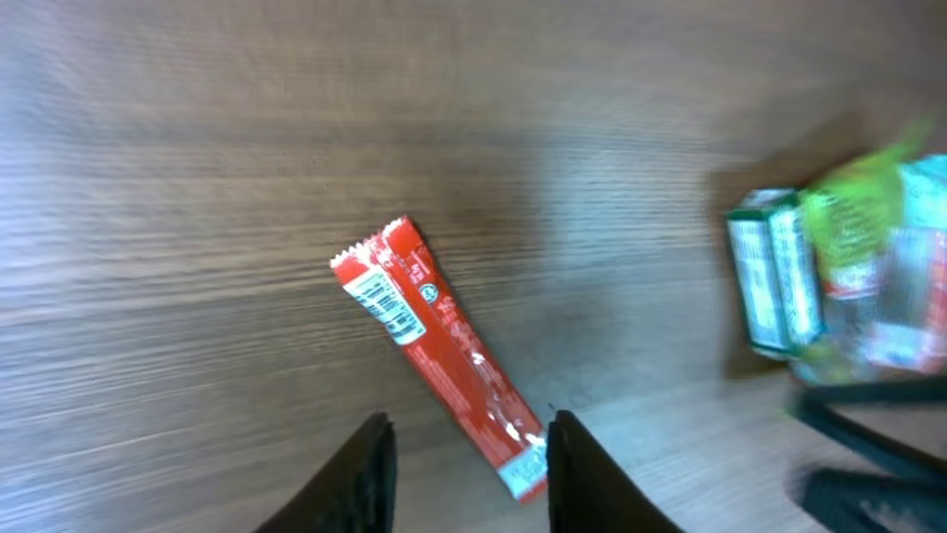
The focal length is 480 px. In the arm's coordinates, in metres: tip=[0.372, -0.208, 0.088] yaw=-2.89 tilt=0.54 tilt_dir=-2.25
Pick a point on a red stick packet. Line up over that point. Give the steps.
Red stick packet: pixel (389, 276)
Spot straight below the gripper: (355, 316)
Gap right in the picture ≈ 0.012 m
Gap up in the picture ≈ 0.016 m
Picture right, in the arm's axes = (cos(yaw), sin(yaw)) = (cos(-2.89), sin(-2.89)) = (-0.969, -0.249)
Picture up, in the arm's axes = (-sin(yaw), cos(yaw)) = (0.249, -0.969)
Move = gap right × picture right + gap up × picture up = 0.012 × (-0.969, -0.249) + 0.016 × (0.249, -0.969) = (-0.008, -0.018) m
New position = tip + move = (0.372, -0.208) + (-0.008, -0.018) = (0.364, -0.226) m
Distance to move = √((-0.008)² + (-0.018)²) = 0.01970 m
Lined up already (within 0.02 m)? 0.01970 < 0.02, so yes
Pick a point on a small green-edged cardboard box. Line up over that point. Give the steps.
Small green-edged cardboard box: pixel (774, 253)
Spot straight below the gripper: (355, 316)
Gap right in the picture ≈ 0.222 m
Gap up in the picture ≈ 0.018 m
Picture right, in the arm's axes = (cos(yaw), sin(yaw)) = (cos(-2.89), sin(-2.89)) = (-0.969, -0.249)
Picture up, in the arm's axes = (-sin(yaw), cos(yaw)) = (0.249, -0.969)
Move = gap right × picture right + gap up × picture up = 0.222 × (-0.969, -0.249) + 0.018 × (0.249, -0.969) = (-0.211, -0.073) m
New position = tip + move = (0.372, -0.208) + (-0.211, -0.073) = (0.161, -0.281) m
Distance to move = √((-0.211)² + (-0.073)²) = 0.223 m
Lined up already (within 0.02 m)? 0.223 ≥ 0.02, so no
